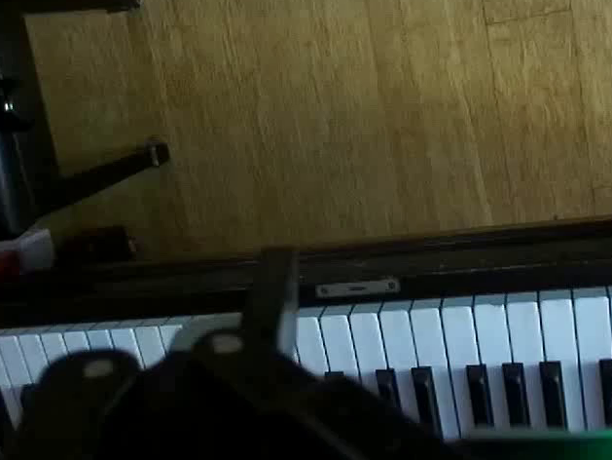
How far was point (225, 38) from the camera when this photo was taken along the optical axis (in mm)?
1292

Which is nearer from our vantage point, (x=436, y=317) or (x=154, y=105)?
(x=436, y=317)

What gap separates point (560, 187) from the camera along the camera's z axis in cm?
119.8

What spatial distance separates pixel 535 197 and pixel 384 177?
268 mm

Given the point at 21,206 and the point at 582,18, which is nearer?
the point at 21,206

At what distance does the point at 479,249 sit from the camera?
21.78 inches

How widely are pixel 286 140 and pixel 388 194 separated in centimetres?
21.4

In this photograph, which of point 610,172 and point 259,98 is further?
point 259,98

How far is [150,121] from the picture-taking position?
1392mm

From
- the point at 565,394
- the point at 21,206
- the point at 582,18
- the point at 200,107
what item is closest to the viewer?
the point at 565,394

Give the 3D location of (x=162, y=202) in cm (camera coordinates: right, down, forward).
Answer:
(-28.3, -5.7, 144.2)

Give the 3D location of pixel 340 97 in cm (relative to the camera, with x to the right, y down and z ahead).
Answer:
(6.2, -23.6, 126.4)

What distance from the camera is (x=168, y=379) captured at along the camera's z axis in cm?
11.9

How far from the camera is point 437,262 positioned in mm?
550

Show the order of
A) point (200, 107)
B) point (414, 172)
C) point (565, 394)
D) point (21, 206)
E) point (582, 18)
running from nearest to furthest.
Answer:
point (565, 394) → point (21, 206) → point (582, 18) → point (414, 172) → point (200, 107)

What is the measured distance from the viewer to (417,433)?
0.294 feet

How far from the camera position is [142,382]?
0.11 m

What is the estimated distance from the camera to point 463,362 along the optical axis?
53.1 cm

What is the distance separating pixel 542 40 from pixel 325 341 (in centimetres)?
78.7

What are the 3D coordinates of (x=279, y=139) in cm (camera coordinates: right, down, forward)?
(-4.8, -16.8, 132.4)

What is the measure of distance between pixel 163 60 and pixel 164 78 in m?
0.03

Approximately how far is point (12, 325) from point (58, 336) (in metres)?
0.05

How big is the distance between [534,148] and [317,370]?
0.77 m
